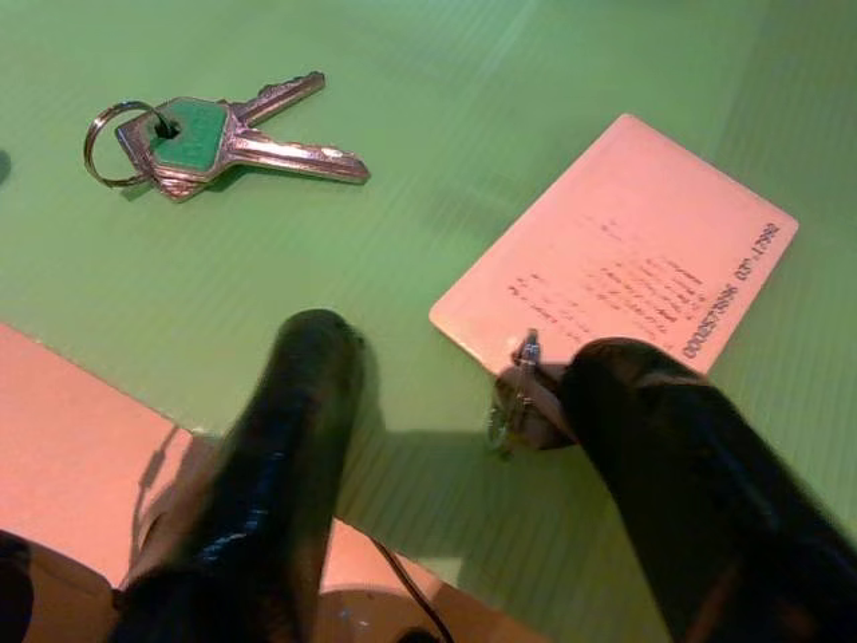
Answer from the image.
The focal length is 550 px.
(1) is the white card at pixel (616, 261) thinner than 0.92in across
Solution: No.
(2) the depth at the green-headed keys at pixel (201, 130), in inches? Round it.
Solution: About 5in.
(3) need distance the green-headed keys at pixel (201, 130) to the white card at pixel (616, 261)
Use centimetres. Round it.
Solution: About 10cm.
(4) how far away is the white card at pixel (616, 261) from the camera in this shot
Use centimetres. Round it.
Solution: About 12cm.
